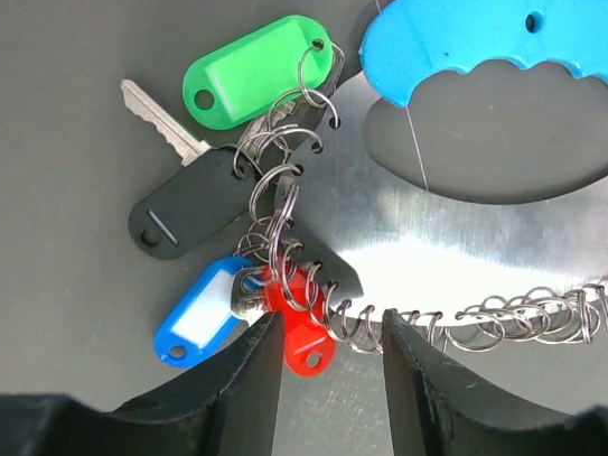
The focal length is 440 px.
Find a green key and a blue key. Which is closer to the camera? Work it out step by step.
Green key: pixel (236, 81), depth ≈ 13.4 cm
Blue key: pixel (202, 320), depth ≈ 15.6 cm
Comparison: 13.4 < 15.6
Closer to the camera: green key
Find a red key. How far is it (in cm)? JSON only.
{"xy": [308, 343], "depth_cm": 16.3}
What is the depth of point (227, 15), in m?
0.13
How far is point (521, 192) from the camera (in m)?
0.17
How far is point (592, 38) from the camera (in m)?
0.15
